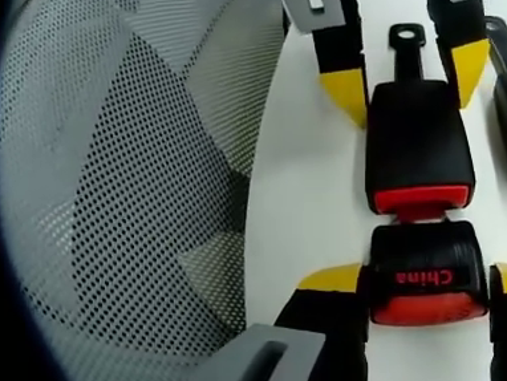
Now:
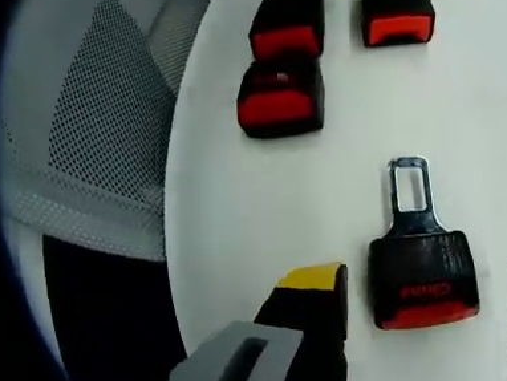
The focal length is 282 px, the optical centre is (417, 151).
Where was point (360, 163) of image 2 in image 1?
out of view
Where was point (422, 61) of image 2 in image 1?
out of view
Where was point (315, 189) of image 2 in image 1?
[464, 374]
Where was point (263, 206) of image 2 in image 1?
out of view
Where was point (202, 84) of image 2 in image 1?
[278, 212]
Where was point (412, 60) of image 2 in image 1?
out of view
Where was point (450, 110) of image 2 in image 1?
out of view
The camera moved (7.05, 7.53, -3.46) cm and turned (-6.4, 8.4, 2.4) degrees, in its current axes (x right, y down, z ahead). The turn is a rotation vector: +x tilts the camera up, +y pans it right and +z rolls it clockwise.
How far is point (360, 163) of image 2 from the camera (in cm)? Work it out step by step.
In image 1: out of view, so can't triangulate
Depth: about 16.6 cm
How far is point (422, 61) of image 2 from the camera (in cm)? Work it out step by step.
In image 1: out of view, so can't triangulate
Depth: about 20.5 cm
